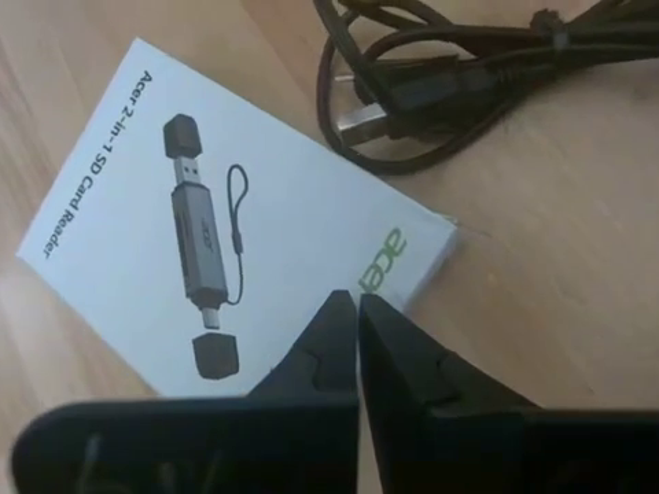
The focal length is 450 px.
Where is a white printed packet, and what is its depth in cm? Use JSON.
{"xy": [162, 179], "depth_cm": 13.5}
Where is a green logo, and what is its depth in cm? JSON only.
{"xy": [385, 254], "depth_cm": 11.1}
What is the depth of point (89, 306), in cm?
14.1
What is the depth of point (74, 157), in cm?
14.8
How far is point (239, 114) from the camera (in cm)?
12.9
